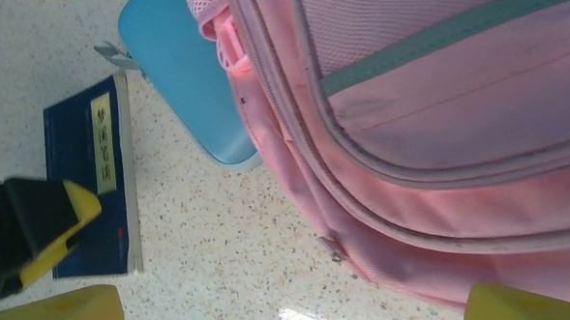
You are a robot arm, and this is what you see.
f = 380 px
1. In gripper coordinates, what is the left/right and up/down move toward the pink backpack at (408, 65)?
Right 45 mm, then up 42 mm
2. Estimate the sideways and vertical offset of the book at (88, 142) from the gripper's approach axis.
Left 197 mm, then down 73 mm
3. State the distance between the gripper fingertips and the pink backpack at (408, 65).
Around 101 mm
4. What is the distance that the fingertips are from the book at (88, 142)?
Around 344 mm
